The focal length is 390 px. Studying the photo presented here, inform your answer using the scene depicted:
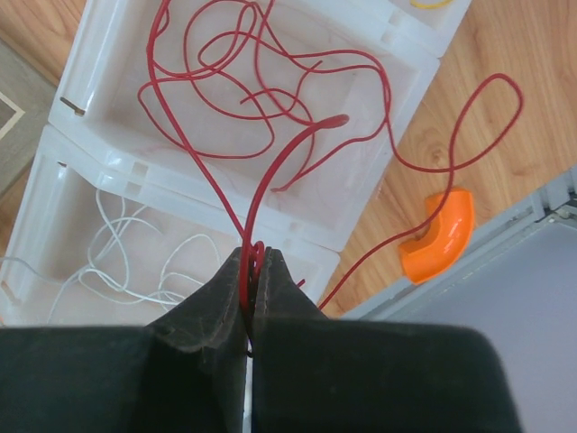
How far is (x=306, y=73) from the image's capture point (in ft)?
0.882

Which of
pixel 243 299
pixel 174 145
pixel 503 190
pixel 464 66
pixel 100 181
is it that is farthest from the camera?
pixel 503 190

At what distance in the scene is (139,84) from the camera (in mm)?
242

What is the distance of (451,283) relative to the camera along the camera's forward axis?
402mm

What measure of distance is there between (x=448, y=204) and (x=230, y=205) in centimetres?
20.0

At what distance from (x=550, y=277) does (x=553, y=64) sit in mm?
192

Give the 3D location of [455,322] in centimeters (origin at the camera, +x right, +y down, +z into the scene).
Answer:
(16.3, 10.4, 38.7)

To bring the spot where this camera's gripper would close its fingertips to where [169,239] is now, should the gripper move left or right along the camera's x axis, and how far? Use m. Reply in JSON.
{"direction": "left", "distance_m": 0.072}

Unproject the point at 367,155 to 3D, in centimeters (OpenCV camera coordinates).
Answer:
(4.5, -3.5, 22.4)

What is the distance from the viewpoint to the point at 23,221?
0.709 ft

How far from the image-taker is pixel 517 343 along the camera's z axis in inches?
13.47

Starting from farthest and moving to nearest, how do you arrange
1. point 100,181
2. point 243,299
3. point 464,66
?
point 464,66 → point 100,181 → point 243,299

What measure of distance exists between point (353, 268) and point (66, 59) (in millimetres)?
260

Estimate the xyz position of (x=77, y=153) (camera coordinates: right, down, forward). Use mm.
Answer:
(-109, -32, 193)

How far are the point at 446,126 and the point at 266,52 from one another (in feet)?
0.515

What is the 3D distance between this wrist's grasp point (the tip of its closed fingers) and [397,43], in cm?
13.9

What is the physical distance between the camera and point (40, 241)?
0.707 feet

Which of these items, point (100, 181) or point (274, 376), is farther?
point (100, 181)

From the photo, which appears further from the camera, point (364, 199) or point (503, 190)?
point (503, 190)

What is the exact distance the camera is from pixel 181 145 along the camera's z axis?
0.853ft

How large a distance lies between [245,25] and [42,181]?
15.7 centimetres

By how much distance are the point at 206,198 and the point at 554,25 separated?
0.308m

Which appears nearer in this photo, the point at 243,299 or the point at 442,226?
the point at 243,299

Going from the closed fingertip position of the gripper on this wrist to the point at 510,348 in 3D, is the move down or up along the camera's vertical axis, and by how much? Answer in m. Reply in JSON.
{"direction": "down", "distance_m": 0.096}

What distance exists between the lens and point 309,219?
8.92 inches

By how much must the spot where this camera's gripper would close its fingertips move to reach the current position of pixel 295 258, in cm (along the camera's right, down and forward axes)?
(1.8, 0.7, 7.8)

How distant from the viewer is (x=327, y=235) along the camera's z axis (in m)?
0.228
